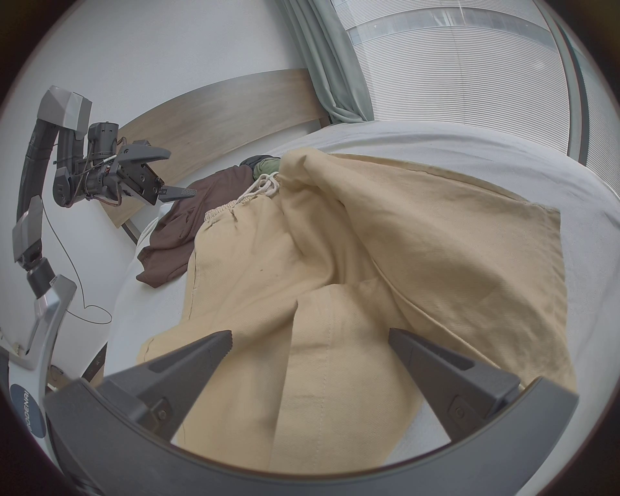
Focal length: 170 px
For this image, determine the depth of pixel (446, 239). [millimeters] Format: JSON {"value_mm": 69}
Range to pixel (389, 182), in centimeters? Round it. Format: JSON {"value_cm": 18}
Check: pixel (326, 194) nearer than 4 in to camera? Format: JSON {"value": false}
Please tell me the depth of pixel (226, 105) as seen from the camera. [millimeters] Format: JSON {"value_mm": 658}
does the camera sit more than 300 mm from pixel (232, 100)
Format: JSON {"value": true}
